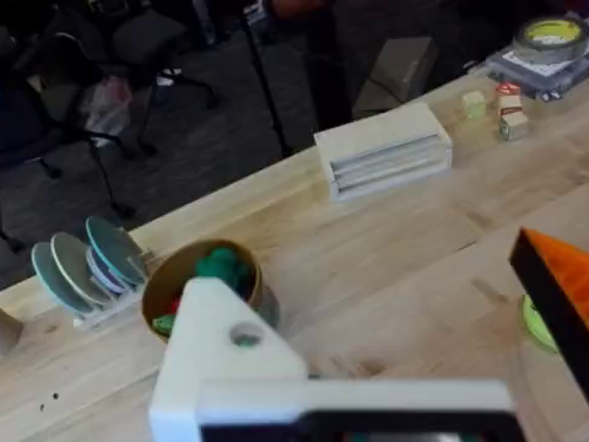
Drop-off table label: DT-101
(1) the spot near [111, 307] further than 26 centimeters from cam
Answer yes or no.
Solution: yes
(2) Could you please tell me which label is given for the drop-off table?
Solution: The drop-off table's label is DT-101.
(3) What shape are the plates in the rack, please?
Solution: The plates are round and flat.
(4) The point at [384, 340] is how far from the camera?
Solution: 51 centimeters, roughly.
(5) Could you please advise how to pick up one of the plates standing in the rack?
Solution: Gently, by its rim.
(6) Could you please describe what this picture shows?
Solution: A light wooden table holds a rack of plates, a round container with colourful items, a white box-like object, small blocks and a roll of tape, with parts of a gripper in the foreground and office chairs on the dark floor behind.
